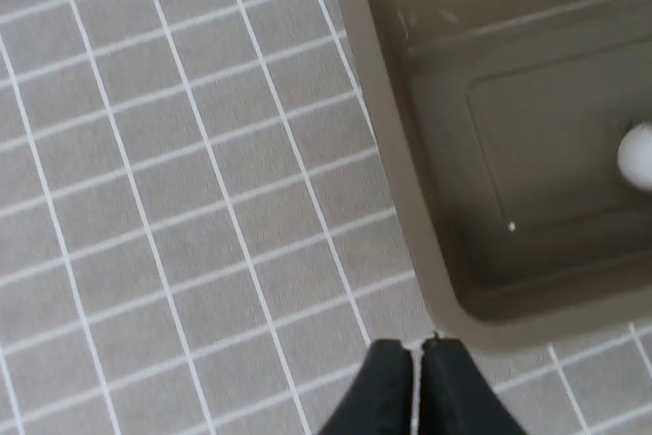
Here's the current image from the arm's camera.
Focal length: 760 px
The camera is 0.436 metres above the work surface.
